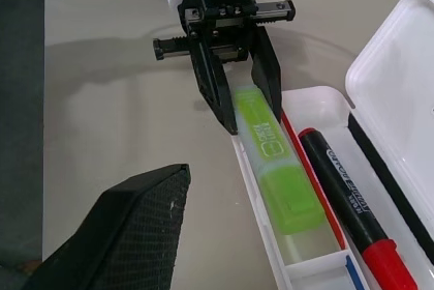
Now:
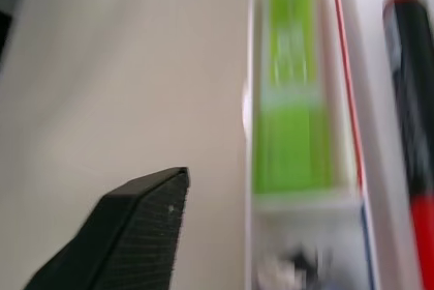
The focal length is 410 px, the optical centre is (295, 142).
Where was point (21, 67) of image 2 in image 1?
[66, 195]
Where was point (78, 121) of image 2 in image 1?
hidden
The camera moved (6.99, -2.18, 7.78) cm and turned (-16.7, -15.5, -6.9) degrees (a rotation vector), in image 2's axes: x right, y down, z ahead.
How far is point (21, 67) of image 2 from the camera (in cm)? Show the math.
Same point in image 1: (66, 195)
Lens distortion: too large to triangulate
Depth by eye: about 20.6 cm
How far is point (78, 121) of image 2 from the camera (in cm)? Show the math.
Same point in image 1: hidden, so can't triangulate
Depth by eye: about 18.8 cm
